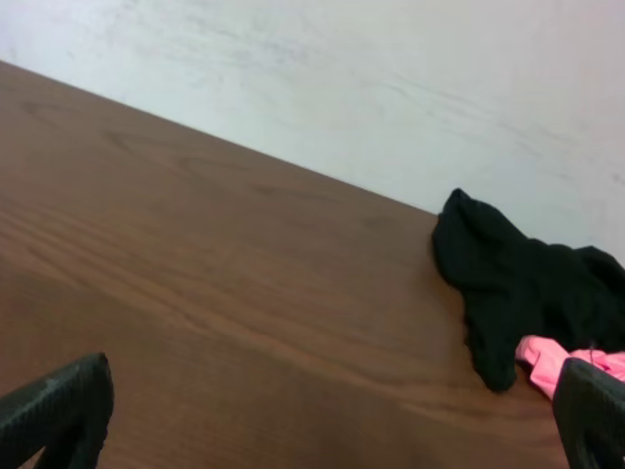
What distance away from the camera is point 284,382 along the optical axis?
1.027 feet

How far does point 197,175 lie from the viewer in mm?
527

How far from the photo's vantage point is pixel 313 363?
334 mm

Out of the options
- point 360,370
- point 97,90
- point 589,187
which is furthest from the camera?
point 97,90

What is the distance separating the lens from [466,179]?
1.920ft

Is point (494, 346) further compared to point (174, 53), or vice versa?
point (174, 53)

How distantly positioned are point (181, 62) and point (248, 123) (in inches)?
4.60

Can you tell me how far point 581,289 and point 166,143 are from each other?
0.517 meters

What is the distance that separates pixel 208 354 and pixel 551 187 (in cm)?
47.9

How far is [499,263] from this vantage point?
1.516 ft

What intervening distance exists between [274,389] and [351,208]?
0.302m

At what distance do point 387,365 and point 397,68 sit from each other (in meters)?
0.365

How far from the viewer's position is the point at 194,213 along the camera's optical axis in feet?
1.503

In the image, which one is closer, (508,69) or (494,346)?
(494,346)

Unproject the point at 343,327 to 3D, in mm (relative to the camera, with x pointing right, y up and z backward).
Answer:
(27, -77, -375)

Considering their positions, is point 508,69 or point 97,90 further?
point 97,90

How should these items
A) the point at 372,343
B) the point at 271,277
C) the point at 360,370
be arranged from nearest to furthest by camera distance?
1. the point at 360,370
2. the point at 372,343
3. the point at 271,277

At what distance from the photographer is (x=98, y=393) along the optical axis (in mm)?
93

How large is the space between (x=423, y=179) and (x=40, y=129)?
1.533ft

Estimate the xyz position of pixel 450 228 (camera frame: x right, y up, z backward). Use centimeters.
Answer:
(16.0, 0.6, -51.2)

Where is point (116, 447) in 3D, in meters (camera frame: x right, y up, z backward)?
(-0.105, -0.115, -0.248)

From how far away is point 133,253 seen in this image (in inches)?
15.07

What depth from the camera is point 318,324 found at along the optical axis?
37.1 centimetres
